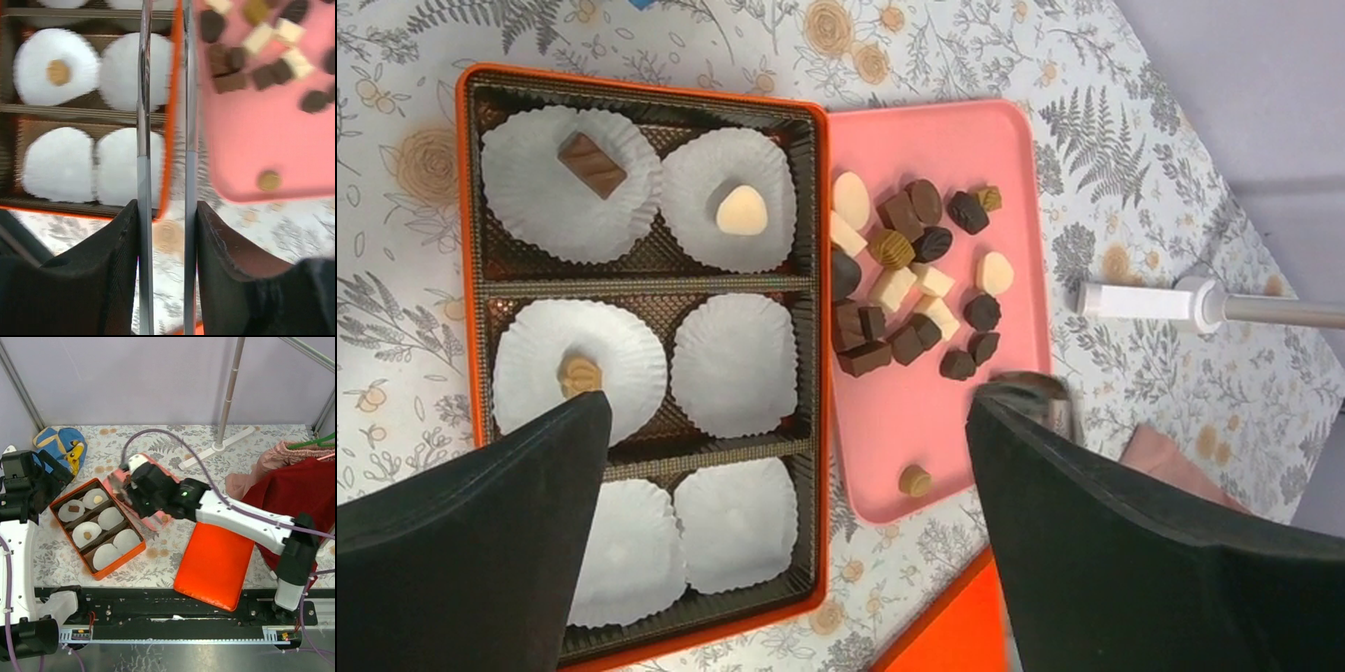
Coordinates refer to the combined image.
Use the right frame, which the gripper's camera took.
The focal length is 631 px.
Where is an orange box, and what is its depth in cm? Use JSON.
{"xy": [472, 244], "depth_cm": 30.3}
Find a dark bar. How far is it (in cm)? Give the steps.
Position in the image: (590, 164)
Edges: (566, 141), (614, 187)
Apparent size = √((614 − 566)² + (187 − 141)²) = 66 px
True size ≈ 3.5 cm
Depth = focal length × true size ÷ apparent size = 631 × 3.5 ÷ 66 = 33.5 cm
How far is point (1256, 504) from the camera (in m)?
0.766
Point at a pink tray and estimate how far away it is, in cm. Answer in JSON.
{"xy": [939, 424], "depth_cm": 51.1}
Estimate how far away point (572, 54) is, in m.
0.362
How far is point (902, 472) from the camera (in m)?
0.499
